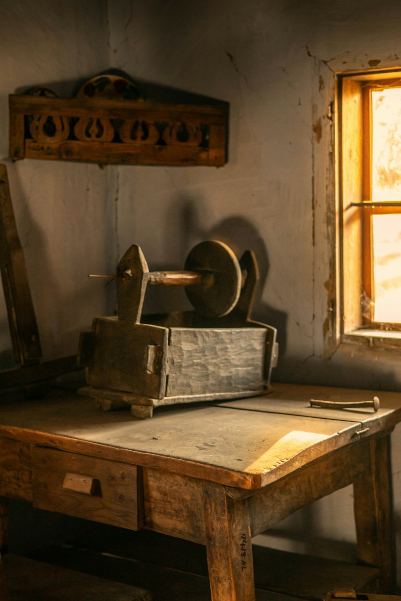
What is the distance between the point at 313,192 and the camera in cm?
267

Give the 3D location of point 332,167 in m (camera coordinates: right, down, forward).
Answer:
(0.45, -0.45, 2.63)

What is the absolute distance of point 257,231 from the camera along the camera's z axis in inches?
111

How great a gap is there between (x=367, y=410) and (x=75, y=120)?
56.0 inches

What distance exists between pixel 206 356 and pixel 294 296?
0.55 metres

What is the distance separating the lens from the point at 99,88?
284cm

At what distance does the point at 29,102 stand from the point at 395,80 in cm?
124

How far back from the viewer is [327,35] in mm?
2590

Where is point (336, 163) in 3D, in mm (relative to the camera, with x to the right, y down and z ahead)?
(462, -464, 2629)

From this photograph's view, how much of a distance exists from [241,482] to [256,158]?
4.66 ft

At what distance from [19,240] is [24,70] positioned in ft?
1.93

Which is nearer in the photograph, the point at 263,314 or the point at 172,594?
the point at 172,594

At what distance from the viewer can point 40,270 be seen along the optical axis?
277cm

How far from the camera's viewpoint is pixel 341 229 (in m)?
2.66

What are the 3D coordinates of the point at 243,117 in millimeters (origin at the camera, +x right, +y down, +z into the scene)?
(154, -662, 2808)

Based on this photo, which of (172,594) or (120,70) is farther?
(120,70)

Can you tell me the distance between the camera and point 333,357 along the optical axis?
106 inches

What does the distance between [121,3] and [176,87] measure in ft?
1.35

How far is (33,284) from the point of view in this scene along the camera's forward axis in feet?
8.99

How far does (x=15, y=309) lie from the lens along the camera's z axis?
2.56 metres

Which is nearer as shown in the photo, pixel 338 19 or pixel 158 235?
pixel 338 19
